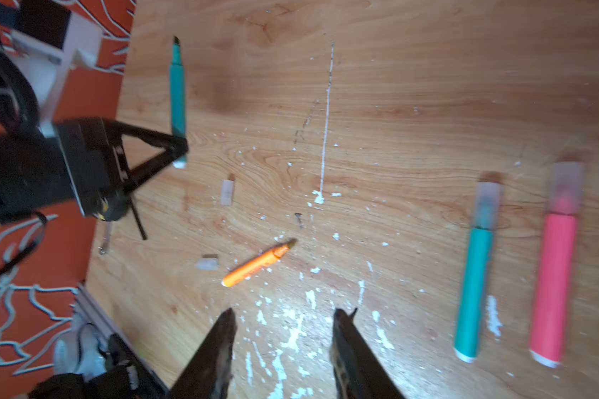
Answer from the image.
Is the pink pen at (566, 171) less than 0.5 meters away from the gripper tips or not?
Yes.
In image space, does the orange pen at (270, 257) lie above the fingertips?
Yes.
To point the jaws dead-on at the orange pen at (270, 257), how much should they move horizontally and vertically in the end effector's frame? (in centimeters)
Left: 1.2 centimeters, then down: 11.7 centimeters.
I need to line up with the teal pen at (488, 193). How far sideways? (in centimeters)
Right: 16.7 centimeters.
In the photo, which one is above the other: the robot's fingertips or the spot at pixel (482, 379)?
The robot's fingertips.
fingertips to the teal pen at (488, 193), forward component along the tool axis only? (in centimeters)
10.5 centimeters.
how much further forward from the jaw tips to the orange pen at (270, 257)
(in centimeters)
16.3 centimeters.
